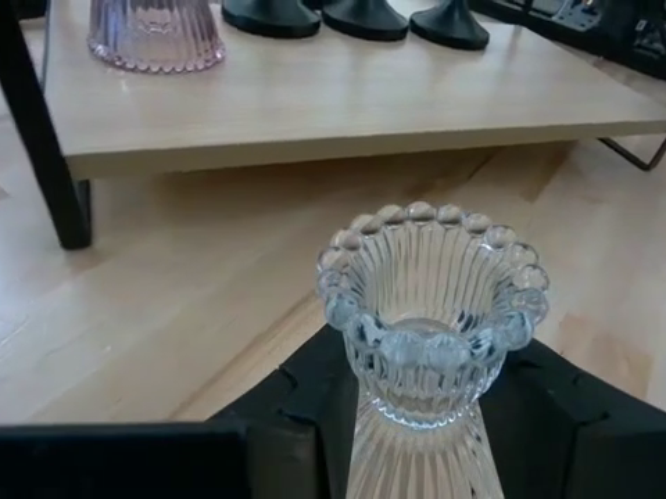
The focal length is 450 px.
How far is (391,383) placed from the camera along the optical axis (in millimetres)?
80

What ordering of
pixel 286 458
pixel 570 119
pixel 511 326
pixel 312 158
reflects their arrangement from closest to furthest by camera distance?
1. pixel 286 458
2. pixel 511 326
3. pixel 312 158
4. pixel 570 119

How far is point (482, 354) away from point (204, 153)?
164 millimetres

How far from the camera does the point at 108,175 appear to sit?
191mm

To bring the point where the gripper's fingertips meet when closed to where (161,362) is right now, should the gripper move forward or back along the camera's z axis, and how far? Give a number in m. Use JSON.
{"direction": "forward", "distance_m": 0.062}

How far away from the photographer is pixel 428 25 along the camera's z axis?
350 millimetres

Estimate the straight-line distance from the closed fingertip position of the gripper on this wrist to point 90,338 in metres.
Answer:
0.128

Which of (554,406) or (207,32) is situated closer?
(554,406)

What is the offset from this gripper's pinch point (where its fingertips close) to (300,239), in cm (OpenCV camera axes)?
(-3.6, -2.5, 12.0)

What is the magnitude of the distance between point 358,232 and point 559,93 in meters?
0.298

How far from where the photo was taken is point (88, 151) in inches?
7.29

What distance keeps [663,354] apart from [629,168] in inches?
7.76

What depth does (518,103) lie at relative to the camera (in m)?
0.288

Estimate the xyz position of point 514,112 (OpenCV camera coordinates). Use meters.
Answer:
(0.115, -0.087, 0.276)

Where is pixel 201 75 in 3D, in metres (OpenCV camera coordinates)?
(-0.069, -0.093, 0.246)

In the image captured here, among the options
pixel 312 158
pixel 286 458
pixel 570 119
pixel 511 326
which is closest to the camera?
pixel 286 458

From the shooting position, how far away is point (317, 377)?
7.2cm

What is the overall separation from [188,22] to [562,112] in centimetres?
23.7

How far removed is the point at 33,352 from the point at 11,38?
4.10 inches

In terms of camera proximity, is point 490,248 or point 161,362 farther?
point 161,362

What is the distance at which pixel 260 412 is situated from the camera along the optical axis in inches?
2.44

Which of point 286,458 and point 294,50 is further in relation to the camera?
point 294,50

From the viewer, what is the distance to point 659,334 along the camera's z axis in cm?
21.2

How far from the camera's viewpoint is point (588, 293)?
0.747 ft

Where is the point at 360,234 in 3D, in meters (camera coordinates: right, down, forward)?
(0.006, -0.003, 0.089)

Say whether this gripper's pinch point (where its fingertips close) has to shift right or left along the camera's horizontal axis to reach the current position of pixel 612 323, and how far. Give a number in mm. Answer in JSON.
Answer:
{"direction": "right", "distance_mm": 121}
